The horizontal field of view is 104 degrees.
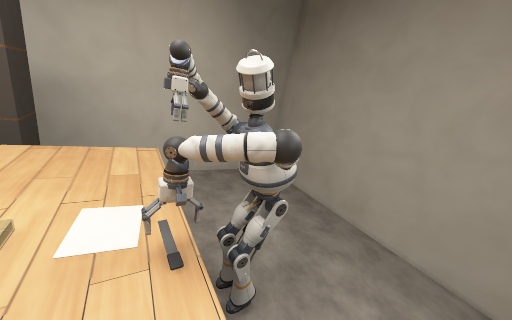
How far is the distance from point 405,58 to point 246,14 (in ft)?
6.38

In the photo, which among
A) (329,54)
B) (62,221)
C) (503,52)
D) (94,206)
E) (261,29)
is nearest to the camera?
(62,221)

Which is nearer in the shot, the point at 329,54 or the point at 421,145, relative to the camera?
the point at 421,145

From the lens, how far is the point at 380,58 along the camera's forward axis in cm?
207.3

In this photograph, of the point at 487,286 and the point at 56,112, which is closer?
the point at 487,286

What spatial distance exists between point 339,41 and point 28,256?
10.022ft

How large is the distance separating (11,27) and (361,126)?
2.84m

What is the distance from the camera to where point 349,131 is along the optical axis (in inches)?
93.32

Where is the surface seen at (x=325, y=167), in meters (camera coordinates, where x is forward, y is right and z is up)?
(2.664, 0.924, -0.100)

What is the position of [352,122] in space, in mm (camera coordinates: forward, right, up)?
(2338, 1126, 438)

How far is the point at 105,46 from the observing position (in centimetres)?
204.5

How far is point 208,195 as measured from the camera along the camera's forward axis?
238.8 cm

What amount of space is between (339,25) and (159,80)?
2.29 m

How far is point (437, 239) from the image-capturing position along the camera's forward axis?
1701 millimetres

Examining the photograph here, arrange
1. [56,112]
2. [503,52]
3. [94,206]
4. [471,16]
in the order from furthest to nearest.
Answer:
1. [56,112]
2. [471,16]
3. [503,52]
4. [94,206]

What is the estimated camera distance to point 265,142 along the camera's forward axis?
45.6cm

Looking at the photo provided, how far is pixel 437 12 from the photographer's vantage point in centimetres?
168.9

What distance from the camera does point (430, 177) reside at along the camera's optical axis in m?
1.74

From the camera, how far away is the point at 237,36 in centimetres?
266.0

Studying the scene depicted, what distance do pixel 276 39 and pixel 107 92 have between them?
2314 mm

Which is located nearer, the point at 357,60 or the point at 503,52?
the point at 503,52

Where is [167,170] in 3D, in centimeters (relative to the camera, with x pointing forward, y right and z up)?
(49.8, -22.0, -2.6)

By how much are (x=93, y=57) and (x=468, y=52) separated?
3.32m
